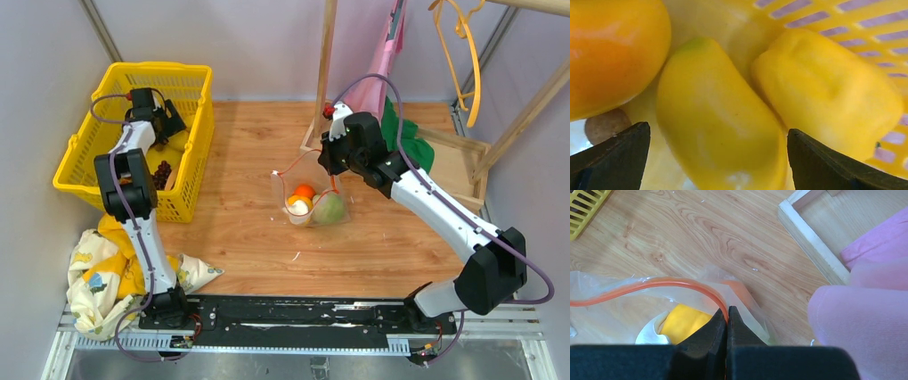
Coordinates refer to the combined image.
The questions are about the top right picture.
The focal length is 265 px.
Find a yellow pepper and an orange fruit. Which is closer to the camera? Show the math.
Yellow pepper: pixel (825, 92), depth ≈ 14.8 cm
Orange fruit: pixel (572, 62), depth ≈ 12.3 cm
Depths: 12.3 < 14.8
Answer: orange fruit
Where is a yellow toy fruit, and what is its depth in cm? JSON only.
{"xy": [721, 149], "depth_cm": 14.5}
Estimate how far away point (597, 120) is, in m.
0.158
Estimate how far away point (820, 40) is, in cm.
15.7
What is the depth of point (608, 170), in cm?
9.6
